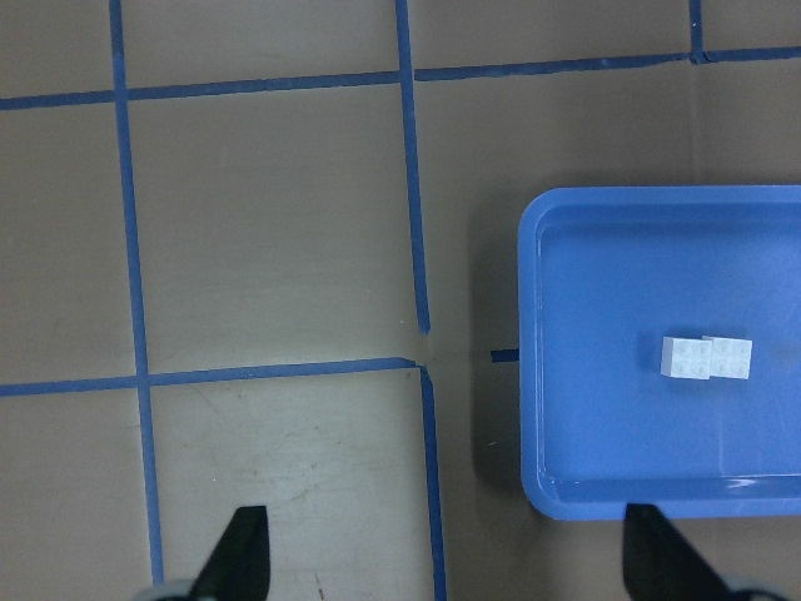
Ignoring sideways offset, the block at (x=685, y=357) is ahead of the fingertips along the tool axis by 313 millimeters.
The side offset from the fingertips to the block at (x=685, y=357) works out to 214 millimeters right.
